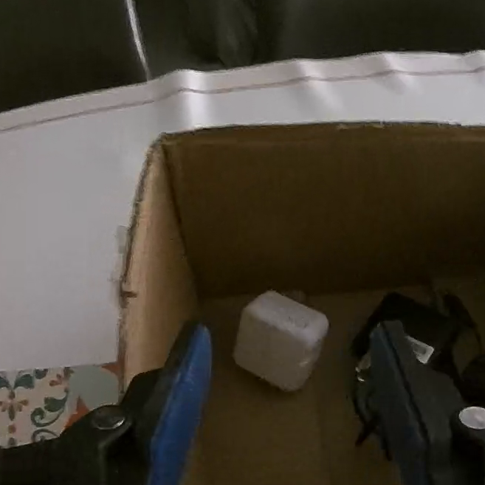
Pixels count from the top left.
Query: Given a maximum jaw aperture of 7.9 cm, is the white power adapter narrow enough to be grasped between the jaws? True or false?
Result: true
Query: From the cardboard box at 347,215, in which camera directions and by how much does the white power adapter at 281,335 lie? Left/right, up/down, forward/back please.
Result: 3.4 cm left, then 6.4 cm down, then 0.0 cm forward
